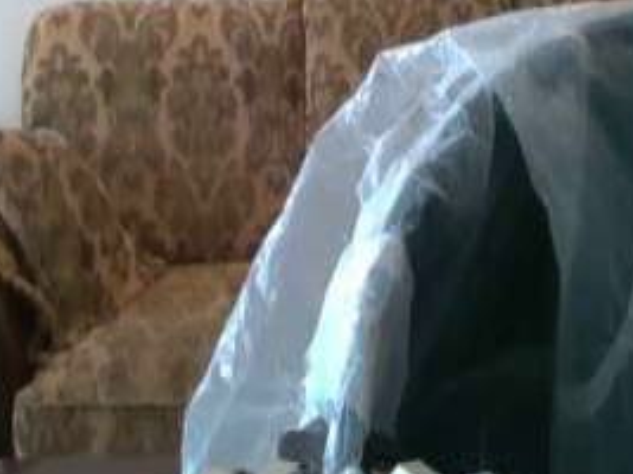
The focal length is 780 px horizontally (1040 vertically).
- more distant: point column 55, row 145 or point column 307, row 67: point column 307, row 67
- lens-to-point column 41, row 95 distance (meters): 1.98
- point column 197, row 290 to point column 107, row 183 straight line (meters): 0.39
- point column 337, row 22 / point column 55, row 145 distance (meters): 0.74
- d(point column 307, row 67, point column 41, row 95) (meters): 0.70
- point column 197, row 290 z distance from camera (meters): 1.76
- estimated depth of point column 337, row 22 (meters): 1.97
